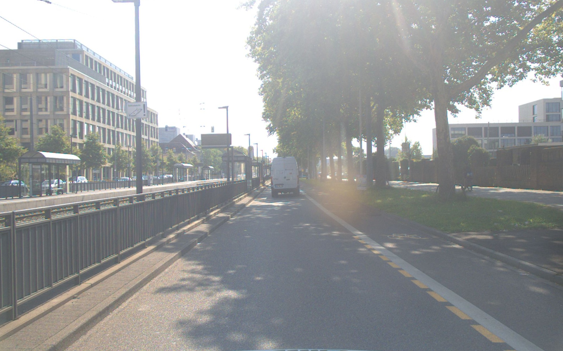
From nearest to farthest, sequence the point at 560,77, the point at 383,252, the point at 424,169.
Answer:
the point at 383,252 < the point at 560,77 < the point at 424,169

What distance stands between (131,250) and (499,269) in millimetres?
6140

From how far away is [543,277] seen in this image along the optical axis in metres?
7.24

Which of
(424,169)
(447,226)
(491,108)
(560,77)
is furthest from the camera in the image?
(424,169)

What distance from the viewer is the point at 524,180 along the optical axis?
1203 inches

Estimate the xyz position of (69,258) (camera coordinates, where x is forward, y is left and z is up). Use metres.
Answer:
(5.57, 2.47, -0.92)

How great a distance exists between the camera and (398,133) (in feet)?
204

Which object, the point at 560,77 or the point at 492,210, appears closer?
the point at 492,210

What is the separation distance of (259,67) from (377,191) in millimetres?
11610

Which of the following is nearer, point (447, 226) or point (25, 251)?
point (25, 251)

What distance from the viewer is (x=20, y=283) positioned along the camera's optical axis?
4.50 m

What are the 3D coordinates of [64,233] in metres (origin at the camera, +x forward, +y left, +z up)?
(5.41, 2.46, -0.63)

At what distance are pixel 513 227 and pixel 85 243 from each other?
10.2 meters

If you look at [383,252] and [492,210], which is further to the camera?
[492,210]

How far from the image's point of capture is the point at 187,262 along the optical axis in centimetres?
823

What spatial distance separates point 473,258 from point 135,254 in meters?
6.09

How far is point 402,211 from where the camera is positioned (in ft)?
55.5

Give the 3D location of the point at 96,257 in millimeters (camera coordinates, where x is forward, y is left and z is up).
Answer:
(6306, 2443, -1031)

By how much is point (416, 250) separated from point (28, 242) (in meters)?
7.27

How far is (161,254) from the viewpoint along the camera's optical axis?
8.43 m

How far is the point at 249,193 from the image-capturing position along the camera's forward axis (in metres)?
34.6

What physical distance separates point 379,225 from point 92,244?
376 inches

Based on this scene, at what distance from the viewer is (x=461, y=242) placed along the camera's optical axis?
1055cm
